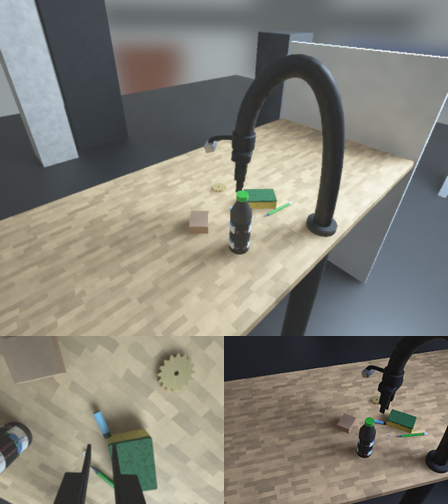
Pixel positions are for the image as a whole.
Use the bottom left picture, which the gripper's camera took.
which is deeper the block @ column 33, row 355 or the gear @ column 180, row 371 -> gear
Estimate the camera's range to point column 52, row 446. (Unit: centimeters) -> 23.7
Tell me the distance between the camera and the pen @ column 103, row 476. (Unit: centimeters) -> 25.6
